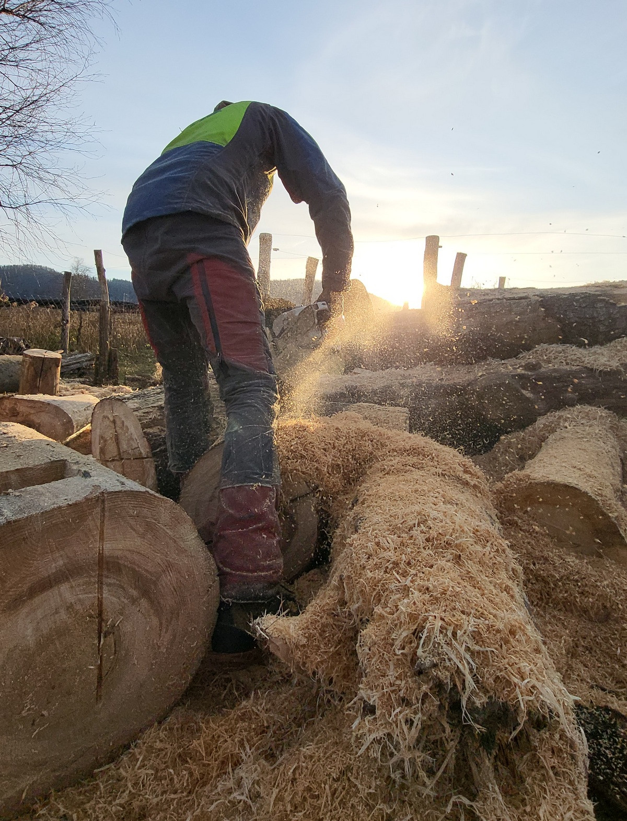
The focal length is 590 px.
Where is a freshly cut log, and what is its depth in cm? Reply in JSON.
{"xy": [289, 510], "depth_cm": 150.6}
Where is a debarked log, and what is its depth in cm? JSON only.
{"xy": [122, 443], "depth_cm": 206.8}
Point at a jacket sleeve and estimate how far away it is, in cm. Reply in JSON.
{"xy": [317, 195], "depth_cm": 157.7}
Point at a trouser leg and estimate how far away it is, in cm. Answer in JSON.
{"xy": [244, 429], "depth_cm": 131.1}
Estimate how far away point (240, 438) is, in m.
1.300
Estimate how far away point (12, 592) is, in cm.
96.4
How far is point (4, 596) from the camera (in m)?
0.958
